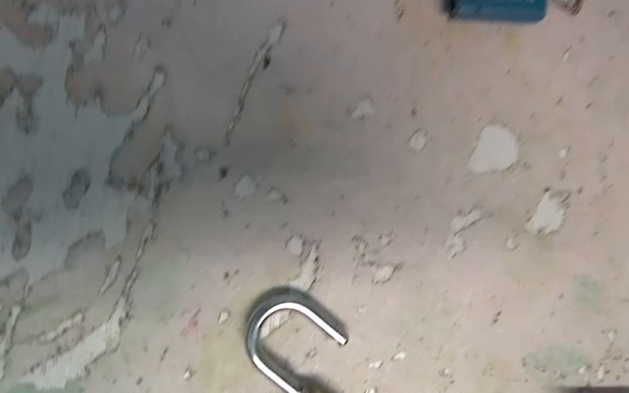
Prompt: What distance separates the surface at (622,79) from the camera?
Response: 188 mm.

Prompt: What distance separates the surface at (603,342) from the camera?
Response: 197 mm.

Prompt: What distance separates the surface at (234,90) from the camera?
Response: 169 mm.

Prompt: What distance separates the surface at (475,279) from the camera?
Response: 186 mm.

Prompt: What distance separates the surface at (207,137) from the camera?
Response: 168 mm.

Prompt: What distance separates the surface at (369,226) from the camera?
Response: 178 mm.

